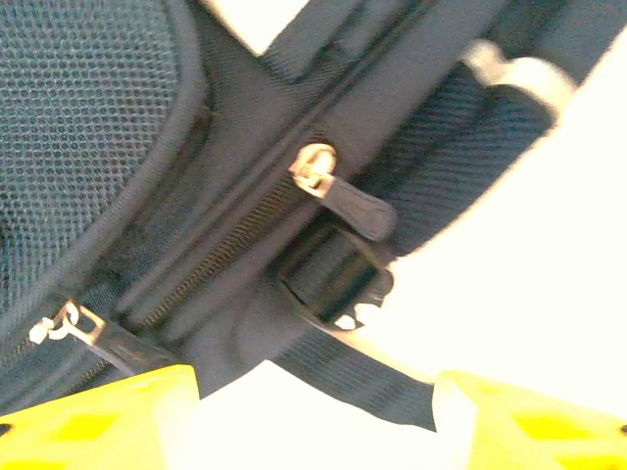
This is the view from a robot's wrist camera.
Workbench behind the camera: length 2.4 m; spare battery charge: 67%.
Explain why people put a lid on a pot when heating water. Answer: A lid traps heat and steam, so the water boils sooner and uses less energy.
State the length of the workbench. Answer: 2.4 m
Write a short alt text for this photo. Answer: Close-up of a dark backpack between yellow gripper fingers
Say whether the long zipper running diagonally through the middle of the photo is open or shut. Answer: The zipper looks shut.
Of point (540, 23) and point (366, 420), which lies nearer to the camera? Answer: point (540, 23)
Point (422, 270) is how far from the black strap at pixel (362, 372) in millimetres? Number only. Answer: 53
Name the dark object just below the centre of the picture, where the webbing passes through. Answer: It is a black plastic buckle.
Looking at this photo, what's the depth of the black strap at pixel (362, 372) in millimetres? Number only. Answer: 171
